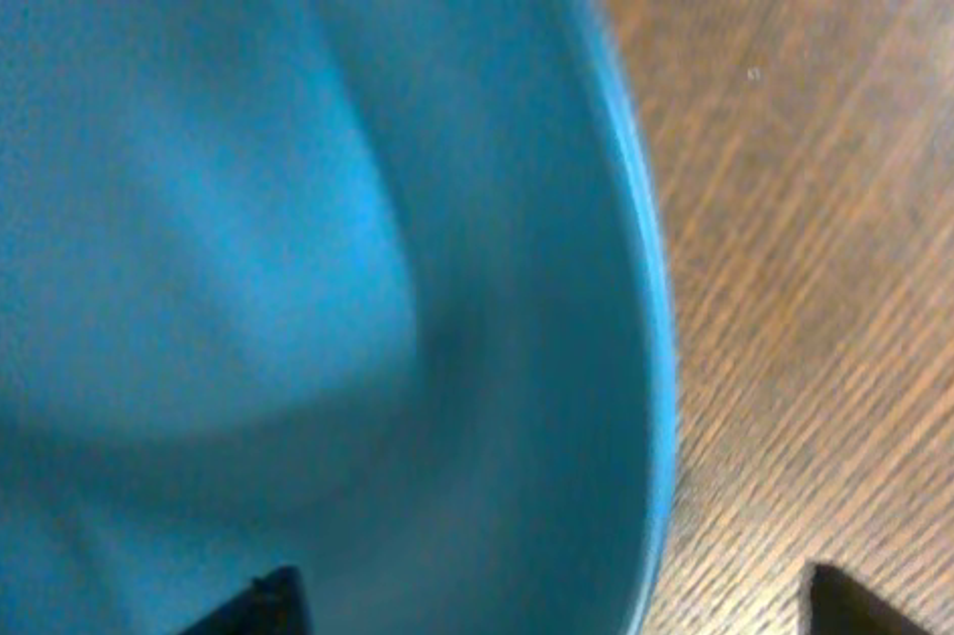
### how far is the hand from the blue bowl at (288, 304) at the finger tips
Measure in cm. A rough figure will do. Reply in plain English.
Right now, the blue bowl is 6 cm from the gripper tips.

